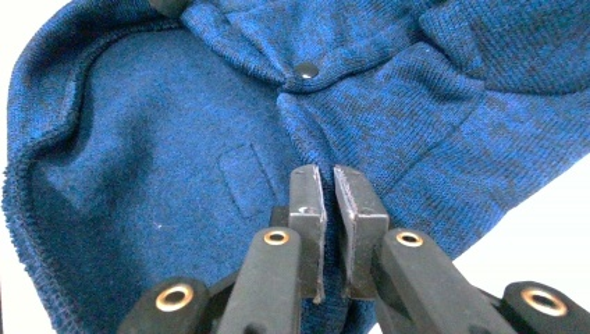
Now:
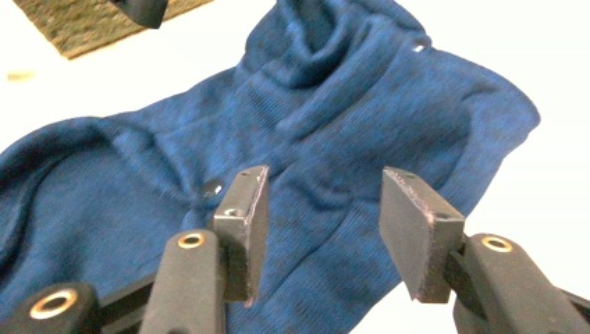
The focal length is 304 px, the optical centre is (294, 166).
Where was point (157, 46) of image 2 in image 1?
out of view
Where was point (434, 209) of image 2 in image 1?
on the gripper
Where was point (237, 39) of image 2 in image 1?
out of view
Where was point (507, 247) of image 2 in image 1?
on the gripper
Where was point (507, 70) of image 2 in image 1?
out of view
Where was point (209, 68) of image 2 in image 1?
out of view
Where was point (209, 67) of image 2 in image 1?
out of view
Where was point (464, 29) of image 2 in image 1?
out of view
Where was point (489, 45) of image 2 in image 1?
out of view
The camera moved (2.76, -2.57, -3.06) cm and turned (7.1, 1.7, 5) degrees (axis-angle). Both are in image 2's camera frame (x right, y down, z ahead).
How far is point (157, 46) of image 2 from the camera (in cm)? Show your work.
In image 1: out of view, so can't triangulate
Depth by eye ≈ 29.2 cm
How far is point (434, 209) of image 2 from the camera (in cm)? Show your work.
In image 1: it moves with the camera, so can't triangulate
Depth by eye ≈ 7.5 cm
